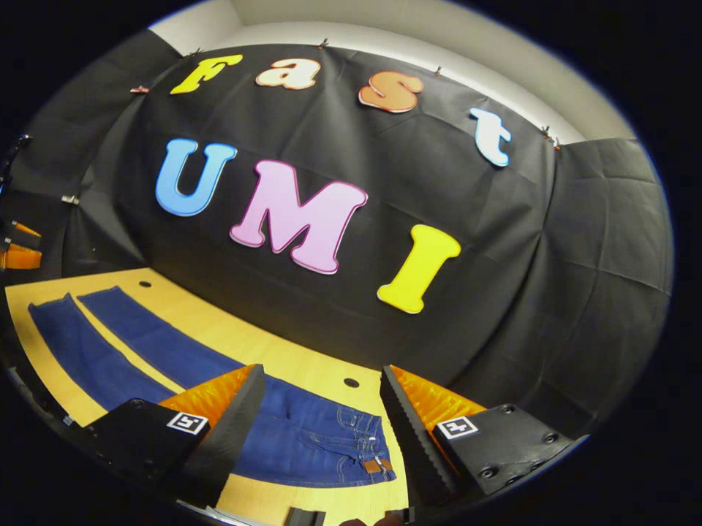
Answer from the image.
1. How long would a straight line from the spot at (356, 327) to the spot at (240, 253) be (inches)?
approx. 18.9in
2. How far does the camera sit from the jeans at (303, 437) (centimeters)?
approx. 36.3cm
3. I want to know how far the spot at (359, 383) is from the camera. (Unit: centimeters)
approx. 67.4cm
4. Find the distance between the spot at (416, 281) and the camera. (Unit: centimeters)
approx. 72.6cm
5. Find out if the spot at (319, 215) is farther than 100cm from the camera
no
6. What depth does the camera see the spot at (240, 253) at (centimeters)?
approx. 70.5cm
